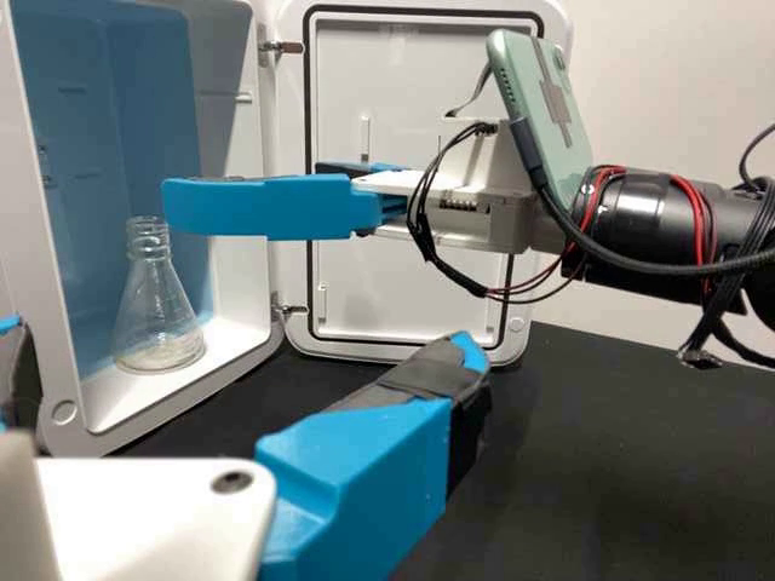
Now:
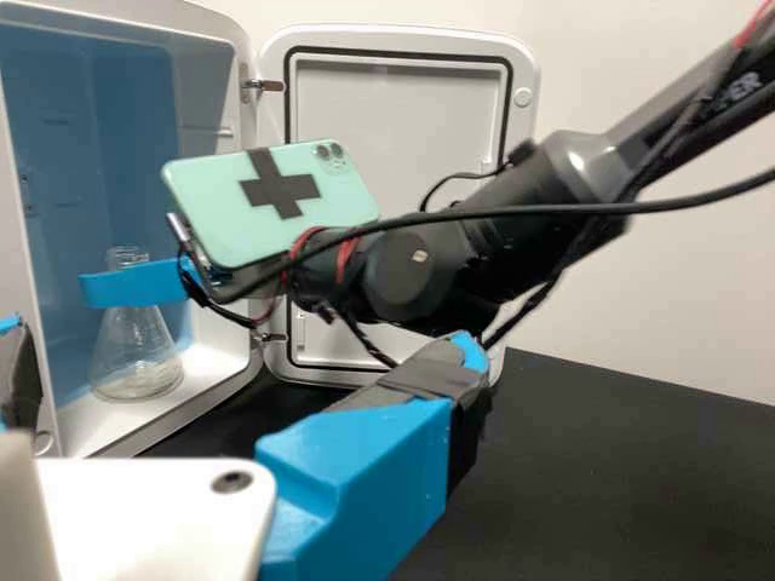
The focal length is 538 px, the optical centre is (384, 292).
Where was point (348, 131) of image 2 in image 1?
[369, 95]
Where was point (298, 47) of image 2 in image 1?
[317, 6]
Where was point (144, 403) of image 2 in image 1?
[166, 375]
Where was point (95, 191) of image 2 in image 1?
[113, 163]
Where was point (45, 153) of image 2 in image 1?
[63, 122]
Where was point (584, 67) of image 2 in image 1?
[617, 25]
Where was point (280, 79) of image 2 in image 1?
[299, 40]
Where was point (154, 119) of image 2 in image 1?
[171, 86]
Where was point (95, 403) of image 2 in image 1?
[117, 374]
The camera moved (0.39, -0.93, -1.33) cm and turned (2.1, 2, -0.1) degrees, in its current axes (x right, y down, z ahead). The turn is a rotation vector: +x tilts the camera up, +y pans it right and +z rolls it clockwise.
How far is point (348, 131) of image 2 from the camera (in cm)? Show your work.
In image 1: (369, 95)
Lens distortion: small
Without the rotation = (369, 95) rotated by (-2.1, -2, 0.1) degrees = (351, 117)
Disparity in y = 117 - 131 = -14 px
Pixels from centre = 117 - 292 = -175 px
Depth = (focal length * move down - pixels from centre * move ahead) / disparity = (538 * (-0.93) - (-175) * (-1.33)) / (-14) = (-500.34 - 232.75) / (-14) = -733.09 / (-14) = 52.4 cm
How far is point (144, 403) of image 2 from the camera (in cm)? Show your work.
In image 1: (166, 375)
Lens distortion: small
Without the rotation = (166, 375) rotated by (-2.1, -2, 0.1) degrees = (142, 396)
Disparity in y = 396 - 403 = -7 px, too small to triangulate
Depth ≈ 51.2 cm
